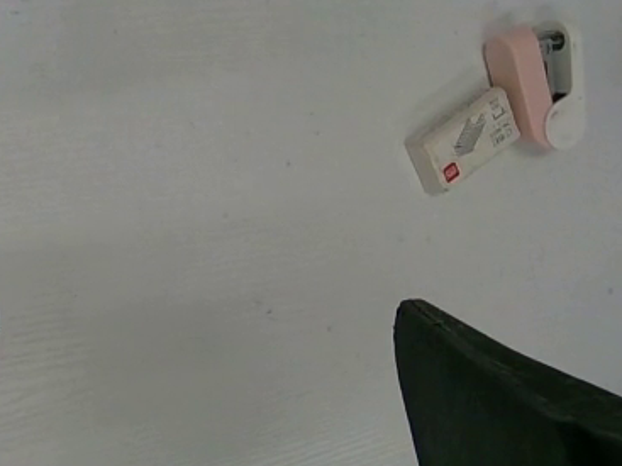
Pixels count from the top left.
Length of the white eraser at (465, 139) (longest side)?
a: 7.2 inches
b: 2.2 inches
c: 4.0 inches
b
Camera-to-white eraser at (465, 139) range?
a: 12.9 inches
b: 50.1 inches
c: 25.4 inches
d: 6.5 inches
a
